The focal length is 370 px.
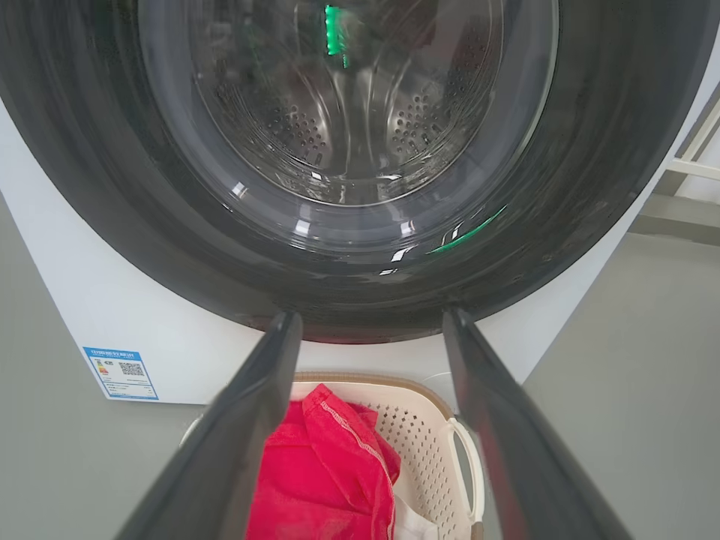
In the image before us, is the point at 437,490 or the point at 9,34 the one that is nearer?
the point at 9,34

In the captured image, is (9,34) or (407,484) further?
(407,484)

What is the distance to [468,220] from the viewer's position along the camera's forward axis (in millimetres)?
345

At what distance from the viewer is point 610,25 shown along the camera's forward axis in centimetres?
22.3

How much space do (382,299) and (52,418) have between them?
52.7 centimetres

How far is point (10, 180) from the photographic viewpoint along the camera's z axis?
315mm

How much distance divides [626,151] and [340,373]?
381 millimetres

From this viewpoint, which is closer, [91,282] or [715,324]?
[91,282]

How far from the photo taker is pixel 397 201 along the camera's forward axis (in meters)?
0.366

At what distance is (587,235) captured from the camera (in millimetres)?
312

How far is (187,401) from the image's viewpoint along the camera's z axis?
0.536m

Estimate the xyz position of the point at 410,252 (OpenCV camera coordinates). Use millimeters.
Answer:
(51, -17, 360)

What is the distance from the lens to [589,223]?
305 millimetres

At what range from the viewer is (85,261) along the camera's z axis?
37.4 centimetres

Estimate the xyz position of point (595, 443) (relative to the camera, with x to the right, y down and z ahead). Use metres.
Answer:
(0.387, 0.286, 0.584)

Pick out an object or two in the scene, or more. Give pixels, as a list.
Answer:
- steel drum [341,127]

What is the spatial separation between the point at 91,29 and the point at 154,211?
13.4cm

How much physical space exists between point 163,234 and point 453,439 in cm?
38.3
